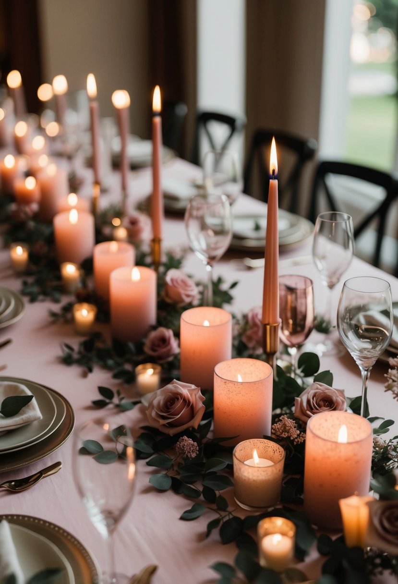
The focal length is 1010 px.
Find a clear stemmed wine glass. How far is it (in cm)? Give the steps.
Pixel: (365, 323)
Opposite edges: (363, 414), (365, 276)
Apparent size = √((365 - 363)² + (414 - 276)²) = 138 px
Actual size ≈ 17.5 cm
Distance from the camera = focal length × actual size / apparent size = 1010 × 17.5 / 138 = 128.1 cm
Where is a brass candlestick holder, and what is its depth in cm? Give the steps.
Pixel: (271, 345)
Opposite edges: (270, 324), (274, 378)
Apparent size = √((274 - 270)² + (378 - 324)²) = 54 px
Actual size ≈ 7.1 cm
Distance from the camera = focal length × actual size / apparent size = 1010 × 7.1 / 54 = 132.8 cm
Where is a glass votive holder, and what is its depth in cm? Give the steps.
Pixel: (258, 473)
Opposite edges: (256, 510), (259, 438)
Apparent size = √((259 - 256)² + (510 - 438)²) = 72 px
Actual size ≈ 8.5 cm
Distance from the camera = focal length × actual size / apparent size = 1010 × 8.5 / 72 = 119.2 cm
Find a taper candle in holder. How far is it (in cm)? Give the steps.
Pixel: (271, 269)
Opposite edges: (272, 138), (274, 374)
Apparent size = √((274 - 272)² + (374 - 138)²) = 236 px
Actual size ≈ 30.6 cm
Distance from the camera = focal length × actual size / apparent size = 1010 × 30.6 / 236 = 131.0 cm
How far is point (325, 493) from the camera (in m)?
1.157
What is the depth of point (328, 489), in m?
1.155
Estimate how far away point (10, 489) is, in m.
1.239
